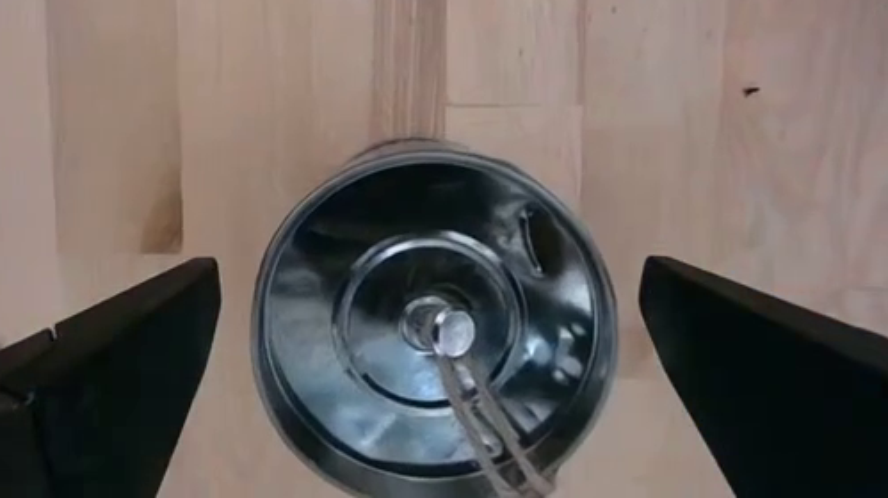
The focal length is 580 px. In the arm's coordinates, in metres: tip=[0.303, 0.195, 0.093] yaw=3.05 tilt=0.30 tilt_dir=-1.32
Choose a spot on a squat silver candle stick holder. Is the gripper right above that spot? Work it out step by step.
Squat silver candle stick holder: pixel (433, 324)
Going straight down, the gripper lands at: (427, 273)
Error right in the picture ≈ 0.002 m
Error up in the picture ≈ -0.010 m
Picture right, in the arm's axes = (cos(yaw), sin(yaw)) = (cos(3.05), sin(3.05)) = (-0.996, 0.091)
Picture up, in the arm's axes = (-sin(yaw), cos(yaw)) = (-0.091, -0.996)
Move = error right * picture right + error up * picture up = 0.002 * (-0.996, 0.091) + (-0.010) * (-0.091, -0.996) = (-0.001, 0.010) m
Goal = tip + move = (0.303, 0.195) + (-0.001, 0.010) = (0.302, 0.205) m
Distance to move = sqrt((-0.001)^2 + 0.010^2) = 0.010 m
Lined up (within 0.02 m)? 0.010 < 0.02, so yes
